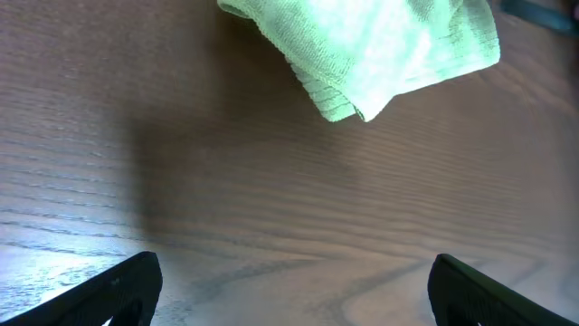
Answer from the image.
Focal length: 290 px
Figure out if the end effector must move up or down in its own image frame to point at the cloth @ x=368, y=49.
up
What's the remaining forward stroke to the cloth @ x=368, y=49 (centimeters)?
about 14.9cm
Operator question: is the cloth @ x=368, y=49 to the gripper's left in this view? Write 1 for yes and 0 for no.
0
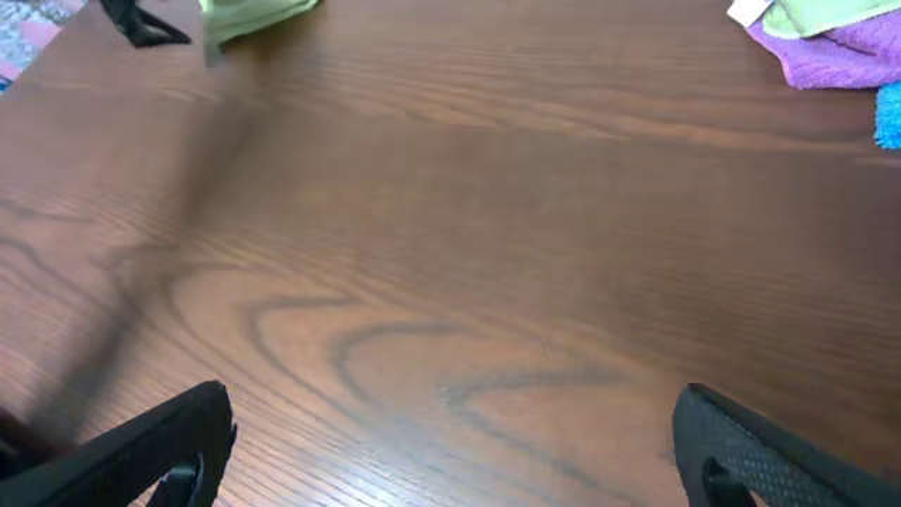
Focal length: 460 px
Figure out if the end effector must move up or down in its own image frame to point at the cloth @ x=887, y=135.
up
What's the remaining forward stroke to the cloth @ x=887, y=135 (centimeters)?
about 22.2cm
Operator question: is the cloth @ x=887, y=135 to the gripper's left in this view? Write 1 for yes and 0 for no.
0
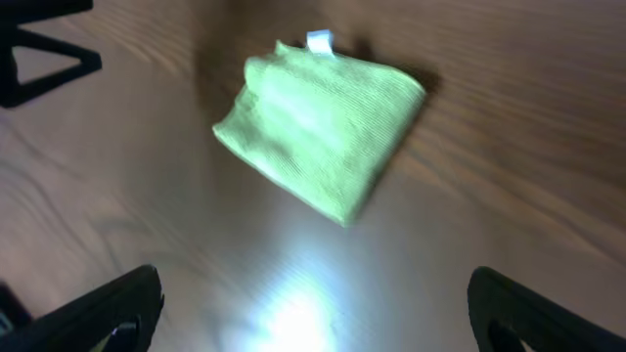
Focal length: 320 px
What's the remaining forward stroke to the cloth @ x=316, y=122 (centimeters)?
about 18.6cm
